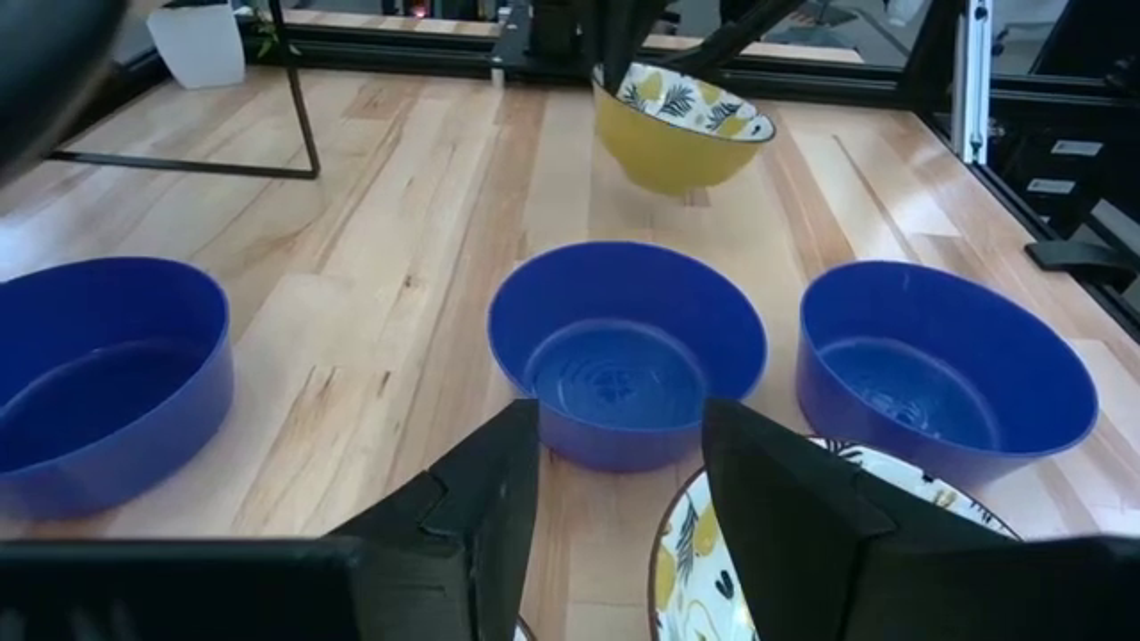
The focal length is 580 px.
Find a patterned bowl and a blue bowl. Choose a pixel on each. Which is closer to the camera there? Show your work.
Patterned bowl: pixel (683, 132), depth ≈ 34.9 cm
Blue bowl: pixel (116, 367), depth ≈ 27.1 cm
Comparison: 27.1 < 34.9
Answer: blue bowl
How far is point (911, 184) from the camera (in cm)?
46.3
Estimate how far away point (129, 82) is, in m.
0.51
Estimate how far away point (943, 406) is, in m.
0.29
